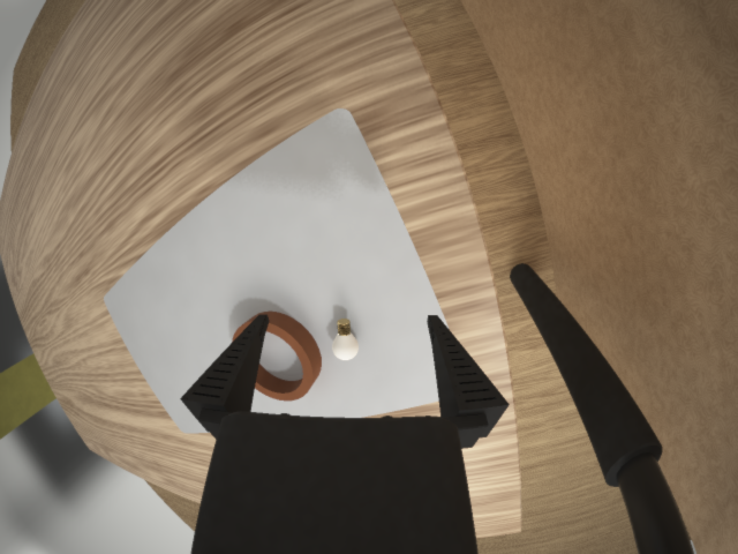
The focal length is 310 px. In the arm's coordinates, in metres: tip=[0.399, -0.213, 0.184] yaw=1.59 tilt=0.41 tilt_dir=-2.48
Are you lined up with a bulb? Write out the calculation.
Bulb: at (345, 341)
Going straight down, the gripper lands at: (384, 265)
Offset right in the picture ≈ -0.031 m
Offset up in the picture ≈ -0.066 m
Picture right, in the arm's axes = (cos(yaw), sin(yaw)) = (cos(1.59), sin(1.59)) = (-0.019, 1.000)
Picture up, in the arm's axes = (-sin(yaw), cos(yaw)) = (-1.000, -0.019)
Move = offset right × picture right + offset up × picture up = -0.031 × (-0.019, 1.000) + (-0.066) × (-1.000, -0.019) = (0.067, -0.030) m
Goal = tip + move = (0.399, -0.213) + (0.067, -0.030) = (0.466, -0.243) m
Distance to move = √(0.067² + (-0.030)²) = 0.073 m
Lined up (within 0.02 m)? 0.073 ≥ 0.02, so no
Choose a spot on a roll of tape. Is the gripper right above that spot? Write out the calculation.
Roll of tape: at (302, 349)
Going straight down, the gripper lands at: (384, 265)
Offset right in the picture ≈ -0.072 m
Offset up in the picture ≈ -0.079 m
Picture right, in the arm's axes = (cos(yaw), sin(yaw)) = (cos(1.59), sin(1.59)) = (-0.019, 1.000)
Picture up, in the arm's axes = (-sin(yaw), cos(yaw)) = (-1.000, -0.019)
Move = offset right × picture right + offset up × picture up = -0.072 × (-0.019, 1.000) + (-0.079) × (-1.000, -0.019) = (0.080, -0.070) m
Goal = tip + move = (0.399, -0.213) + (0.080, -0.070) = (0.479, -0.283) m
Distance to move = √(0.080² + (-0.070)²) = 0.106 m
Lined up (within 0.02 m)? 0.106 ≥ 0.02, so no
